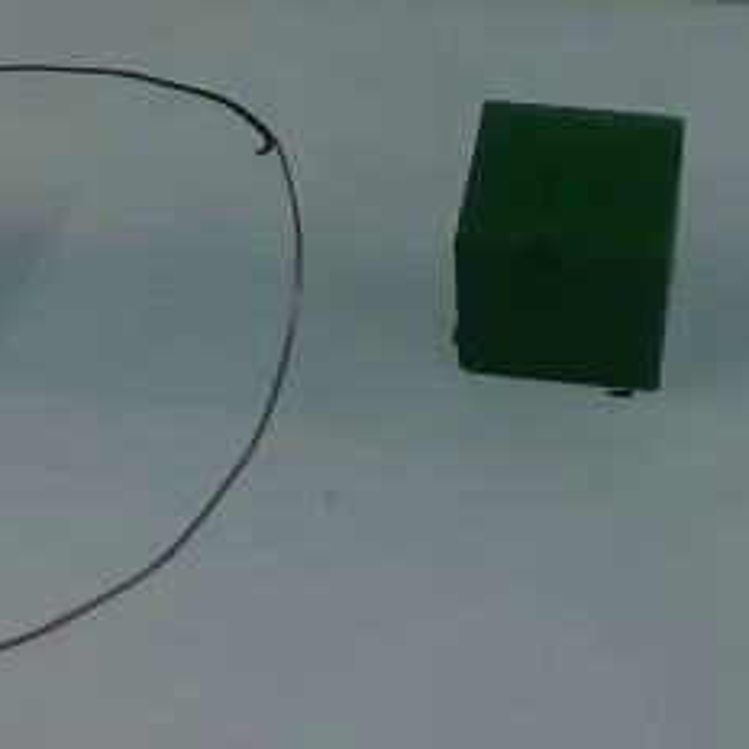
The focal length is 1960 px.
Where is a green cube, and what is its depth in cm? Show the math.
Pixel: (569, 221)
Edge pixels: (551, 378), (578, 111)
Span in the image = sqrt((578 - 551)**2 + (378 - 111)**2) = 268 px
Physical span ~ 6.5 cm
Depth = focal length * physical span / span in the image = 1960 * 6.5 / 268 = 47.5 cm
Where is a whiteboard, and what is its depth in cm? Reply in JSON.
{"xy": [605, 656], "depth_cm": 43.1}
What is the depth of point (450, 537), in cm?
45.6
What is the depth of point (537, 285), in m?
0.456
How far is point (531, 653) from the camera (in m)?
0.433
